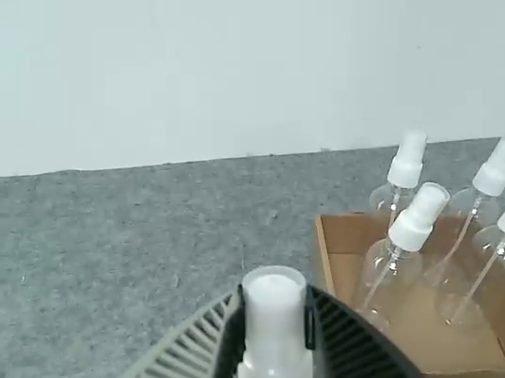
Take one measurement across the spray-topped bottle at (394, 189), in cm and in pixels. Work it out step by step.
True size ≈ 8.0 cm
Edge pixels: (376, 222), (425, 135)
Size in the image = sqrt((425 - 376)^2 + (222 - 135)^2) = 100 px
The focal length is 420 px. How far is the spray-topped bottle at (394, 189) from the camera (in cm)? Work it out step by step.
Distance from the camera = focal length * true size / size in the image = 420 * 8.0 / 100 = 33.6 cm
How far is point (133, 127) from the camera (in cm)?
47.6
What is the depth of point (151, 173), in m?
0.498
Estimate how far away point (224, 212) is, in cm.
45.7
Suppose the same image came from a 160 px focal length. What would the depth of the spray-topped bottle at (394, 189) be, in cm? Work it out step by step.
Distance from the camera = focal length * true size / size in the image = 160 * 8.0 / 100 = 12.8 cm
